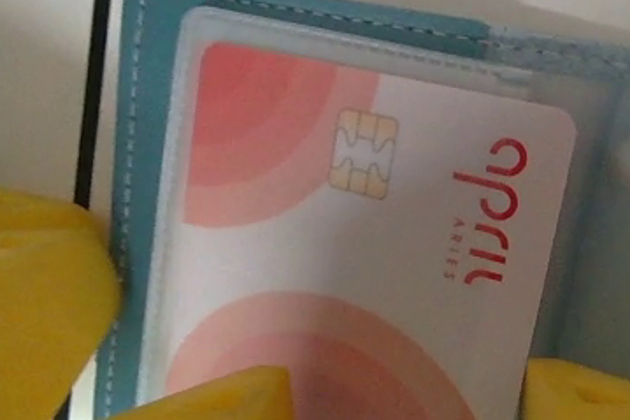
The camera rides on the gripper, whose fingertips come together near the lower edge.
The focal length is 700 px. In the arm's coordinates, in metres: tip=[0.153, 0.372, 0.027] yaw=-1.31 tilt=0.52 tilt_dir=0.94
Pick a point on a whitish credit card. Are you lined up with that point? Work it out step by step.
Whitish credit card: at (369, 245)
Going straight down, the gripper lands at: (405, 398)
Offset right in the image ~ -0.005 m
Offset up in the image ~ 0.021 m
Image right, in the arm's axes = (cos(yaw), sin(yaw)) = (cos(-1.31), sin(-1.31)) = (0.258, -0.966)
Image up, in the arm's axes = (-sin(yaw), cos(yaw)) = (0.966, 0.258)
Move = offset right * image right + offset up * image up = -0.005 * (0.258, -0.966) + 0.021 * (0.966, 0.258) = (0.019, 0.010) m
New position = tip + move = (0.153, 0.372) + (0.019, 0.010) = (0.172, 0.382) m
Length of the move = sqrt(0.019**2 + 0.010**2) = 0.021 m
Lined up (within 0.02 m)? 0.021 >= 0.02, so no
